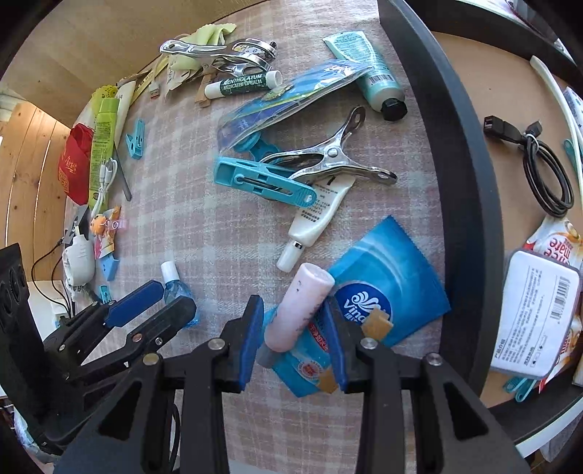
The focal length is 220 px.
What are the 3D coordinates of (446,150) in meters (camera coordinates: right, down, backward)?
(0.081, -0.049, -0.091)

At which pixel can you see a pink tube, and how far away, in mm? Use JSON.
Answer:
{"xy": [298, 306], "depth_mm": 109}

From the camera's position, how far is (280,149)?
142 mm

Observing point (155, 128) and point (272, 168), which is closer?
point (272, 168)

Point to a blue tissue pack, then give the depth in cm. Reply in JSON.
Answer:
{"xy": [386, 288], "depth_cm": 11.5}

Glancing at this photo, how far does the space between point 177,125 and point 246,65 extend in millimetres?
88

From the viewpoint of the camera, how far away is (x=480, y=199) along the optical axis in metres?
0.066

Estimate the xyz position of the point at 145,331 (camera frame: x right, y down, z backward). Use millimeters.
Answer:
(-86, 52, -103)

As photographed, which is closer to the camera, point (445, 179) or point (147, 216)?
point (445, 179)

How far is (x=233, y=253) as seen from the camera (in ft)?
0.498

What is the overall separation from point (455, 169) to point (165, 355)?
0.883 ft

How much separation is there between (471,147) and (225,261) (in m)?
0.160

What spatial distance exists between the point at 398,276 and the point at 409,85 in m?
0.134

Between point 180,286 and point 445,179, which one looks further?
point 180,286

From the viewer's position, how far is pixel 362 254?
4.83 inches

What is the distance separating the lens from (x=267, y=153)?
0.142 metres

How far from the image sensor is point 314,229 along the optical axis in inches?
4.86

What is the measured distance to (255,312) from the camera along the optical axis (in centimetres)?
10.0

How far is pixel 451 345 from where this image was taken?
90mm
